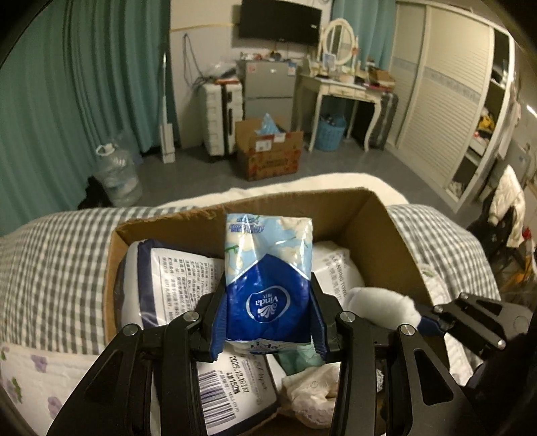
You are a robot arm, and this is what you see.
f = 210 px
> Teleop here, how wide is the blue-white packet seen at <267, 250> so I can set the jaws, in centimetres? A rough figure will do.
4
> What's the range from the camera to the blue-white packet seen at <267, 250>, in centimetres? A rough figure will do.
11
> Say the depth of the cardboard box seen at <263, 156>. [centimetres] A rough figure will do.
132
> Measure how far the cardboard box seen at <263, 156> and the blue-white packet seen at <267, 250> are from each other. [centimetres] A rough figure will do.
130
